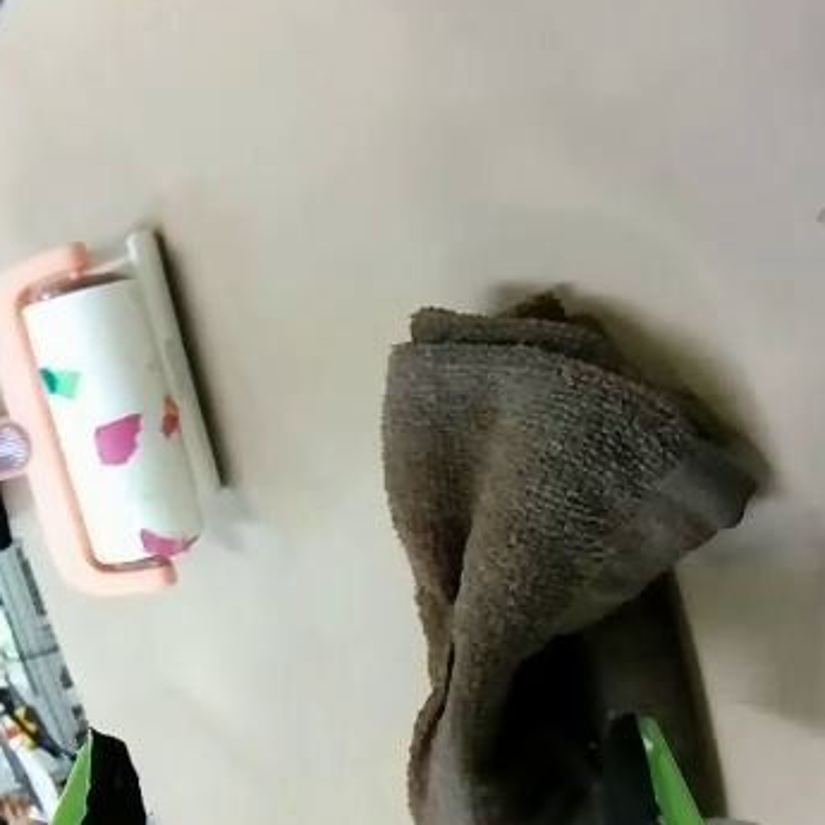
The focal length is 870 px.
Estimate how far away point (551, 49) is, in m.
0.16
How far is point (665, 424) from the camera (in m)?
0.14
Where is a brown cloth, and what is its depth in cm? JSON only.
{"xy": [555, 481], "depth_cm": 14.9}
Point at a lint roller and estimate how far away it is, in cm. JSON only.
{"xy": [104, 434], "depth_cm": 30.9}
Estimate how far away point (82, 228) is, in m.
0.40
